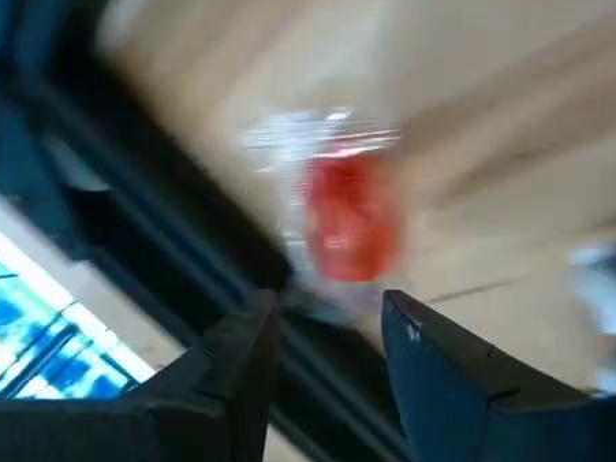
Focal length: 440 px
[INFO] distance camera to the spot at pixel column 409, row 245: 12.8cm.
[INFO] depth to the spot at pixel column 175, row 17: 11.3cm.
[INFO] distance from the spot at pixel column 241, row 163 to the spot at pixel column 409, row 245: 5.6cm.
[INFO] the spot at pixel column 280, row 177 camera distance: 13.2cm.
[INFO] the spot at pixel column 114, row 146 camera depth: 12.8cm.
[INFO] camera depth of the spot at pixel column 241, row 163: 13.6cm.
